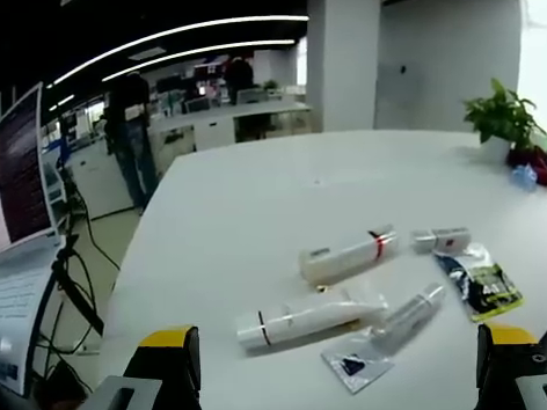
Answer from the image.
**From where this photo was taken, how far away is the spot at (x=417, y=111), in m?**
2.50

**From where this photo was taken, how far away is the spot at (x=429, y=275), in m?**
0.31

**From where this photo was taken, how far away is the spot at (x=144, y=131), in m?**
1.88

**From where this photo was taken, how far away is the spot at (x=436, y=34), in m?**
1.86

